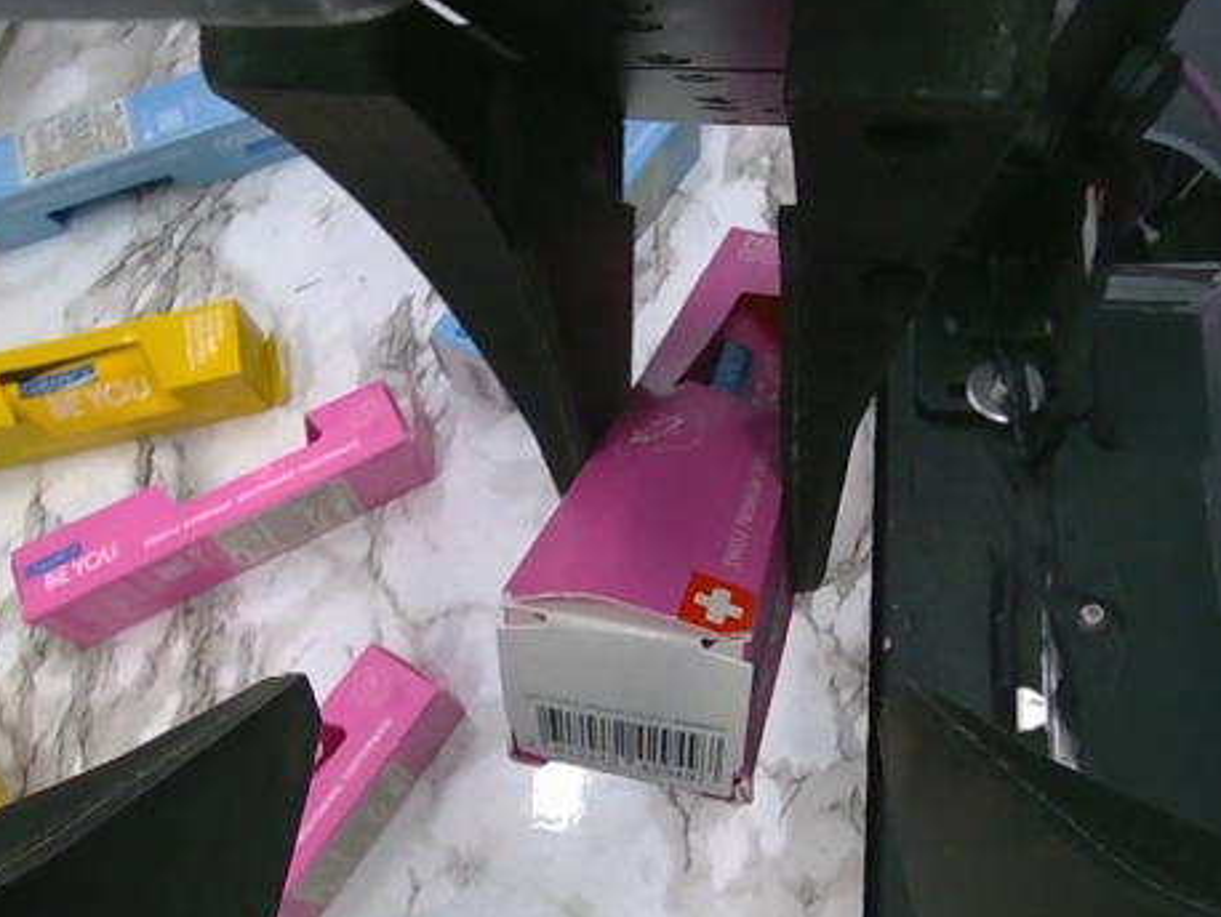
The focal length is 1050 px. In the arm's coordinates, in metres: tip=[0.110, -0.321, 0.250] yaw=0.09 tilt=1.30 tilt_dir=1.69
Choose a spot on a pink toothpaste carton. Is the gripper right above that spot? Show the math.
Pink toothpaste carton: at (390, 721)
Spot straight below the gripper: (586, 706)
Offset right in the image ≈ -0.097 m
Offset up in the image ≈ 0.057 m
Image right, in the arm's axes = (cos(yaw), sin(yaw)) = (cos(0.09), sin(0.09)) = (0.996, 0.090)
Image up, in the arm's axes = (-sin(yaw), cos(yaw)) = (-0.090, 0.996)
Move = offset right × image right + offset up × image up = -0.097 × (0.996, 0.090) + 0.057 × (-0.090, 0.996) = (-0.102, 0.048) m
New position = tip + move = (0.110, -0.321) + (-0.102, 0.048) = (0.008, -0.273) m
Distance to move = √((-0.102)² + 0.048²) = 0.113 m
Lined up (within 0.02 m)? 0.113 ≥ 0.02, so no
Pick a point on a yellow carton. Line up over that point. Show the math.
Yellow carton: at (187, 369)
Spot straight below the gripper: (586, 706)
Offset right in the image ≈ -0.197 m
Offset up in the image ≈ 0.208 m
Image right, in the arm's axes = (cos(yaw), sin(yaw)) = (cos(0.09), sin(0.09)) = (0.996, 0.090)
Image up, in the arm's axes = (-sin(yaw), cos(yaw)) = (-0.090, 0.996)
Move = offset right × image right + offset up × image up = -0.197 × (0.996, 0.090) + 0.208 × (-0.090, 0.996) = (-0.215, 0.189) m
New position = tip + move = (0.110, -0.321) + (-0.215, 0.189) = (-0.105, -0.132) m
Distance to move = √((-0.215)² + 0.189²) = 0.286 m
Lined up to begin with (within 0.02 m)? 0.286 ≥ 0.02, so no
